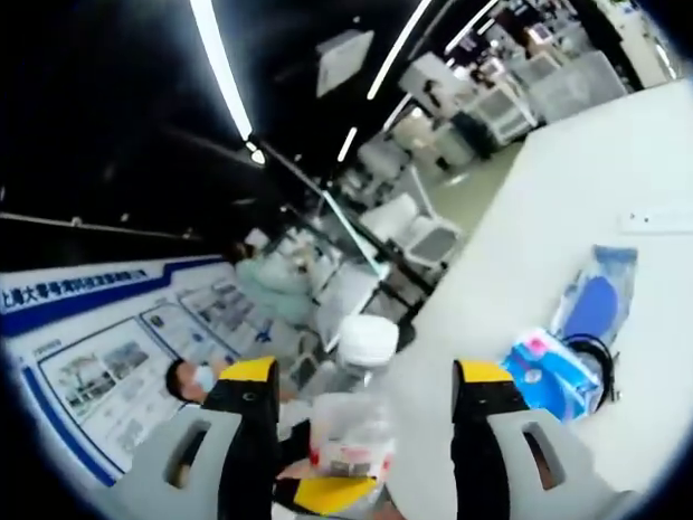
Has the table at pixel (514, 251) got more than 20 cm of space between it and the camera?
yes
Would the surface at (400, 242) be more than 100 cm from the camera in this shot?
yes
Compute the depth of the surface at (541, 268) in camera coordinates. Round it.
approximately 33 cm
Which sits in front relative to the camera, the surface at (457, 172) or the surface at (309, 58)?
the surface at (309, 58)
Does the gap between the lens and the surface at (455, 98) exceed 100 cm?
yes
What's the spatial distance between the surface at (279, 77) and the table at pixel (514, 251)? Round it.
approximately 307 cm
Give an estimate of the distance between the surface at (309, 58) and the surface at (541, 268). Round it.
approximately 322 cm
